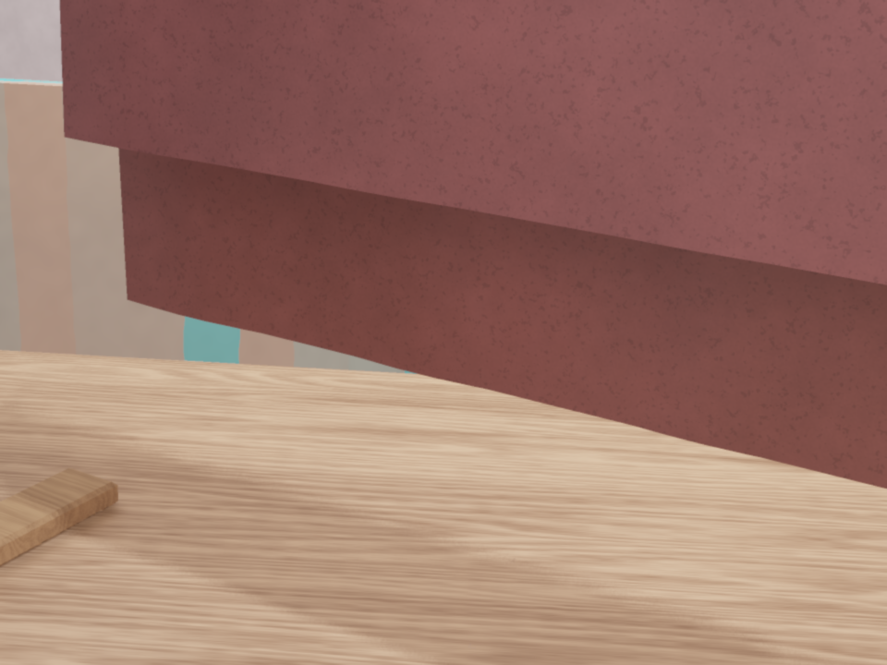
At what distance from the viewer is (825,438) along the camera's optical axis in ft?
1.161

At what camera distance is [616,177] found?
33.5 cm

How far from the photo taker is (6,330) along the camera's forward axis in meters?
1.011

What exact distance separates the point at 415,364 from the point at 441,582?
0.164 meters

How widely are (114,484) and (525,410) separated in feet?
0.792

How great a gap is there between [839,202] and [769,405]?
2.84 inches

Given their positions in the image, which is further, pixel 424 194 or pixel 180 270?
pixel 180 270

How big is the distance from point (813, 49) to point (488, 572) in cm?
31.2

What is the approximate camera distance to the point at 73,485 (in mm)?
589

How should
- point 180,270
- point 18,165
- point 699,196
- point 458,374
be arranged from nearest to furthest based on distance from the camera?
1. point 699,196
2. point 458,374
3. point 180,270
4. point 18,165

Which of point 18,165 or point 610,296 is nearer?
point 610,296

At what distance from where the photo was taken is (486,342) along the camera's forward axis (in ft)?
1.310

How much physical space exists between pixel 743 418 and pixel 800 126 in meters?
0.092

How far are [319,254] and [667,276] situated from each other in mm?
120

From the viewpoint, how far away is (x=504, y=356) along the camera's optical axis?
39.8 centimetres

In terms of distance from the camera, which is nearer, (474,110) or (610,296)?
(474,110)

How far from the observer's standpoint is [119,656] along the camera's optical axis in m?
0.484

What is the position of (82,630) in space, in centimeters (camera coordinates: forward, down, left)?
(49.9, 11.6, 14.0)

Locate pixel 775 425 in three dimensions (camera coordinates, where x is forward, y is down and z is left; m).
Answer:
(0.360, 0.026, -0.093)

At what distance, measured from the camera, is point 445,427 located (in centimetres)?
70.2

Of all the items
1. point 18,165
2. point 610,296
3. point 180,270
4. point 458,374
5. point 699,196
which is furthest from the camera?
point 18,165

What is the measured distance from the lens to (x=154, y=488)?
61.6cm

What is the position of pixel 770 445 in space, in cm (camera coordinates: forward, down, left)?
(36.3, 3.2, -9.2)
